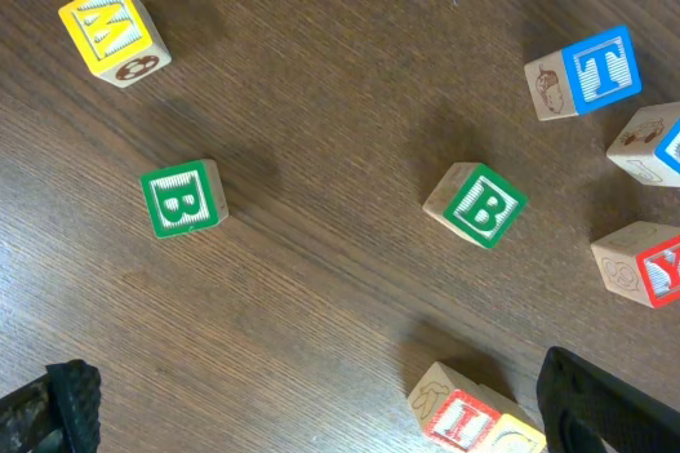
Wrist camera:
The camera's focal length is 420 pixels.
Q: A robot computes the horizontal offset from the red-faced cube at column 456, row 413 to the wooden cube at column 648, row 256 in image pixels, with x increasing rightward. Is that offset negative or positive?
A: Positive.
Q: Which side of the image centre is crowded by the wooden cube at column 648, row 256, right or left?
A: Right.
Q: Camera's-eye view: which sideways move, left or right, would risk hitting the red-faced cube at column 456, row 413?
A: Right.
